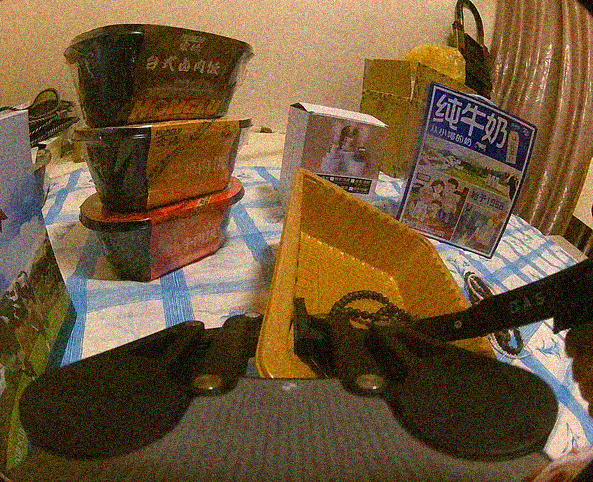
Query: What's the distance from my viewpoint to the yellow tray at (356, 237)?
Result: 0.34 metres
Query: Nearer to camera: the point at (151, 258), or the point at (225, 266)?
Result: the point at (151, 258)
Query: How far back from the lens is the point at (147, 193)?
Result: 0.24 metres
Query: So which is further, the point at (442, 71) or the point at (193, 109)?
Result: the point at (442, 71)
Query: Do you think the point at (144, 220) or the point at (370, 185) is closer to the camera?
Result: the point at (144, 220)
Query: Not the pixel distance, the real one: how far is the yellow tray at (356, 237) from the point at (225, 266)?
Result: 0.17 metres
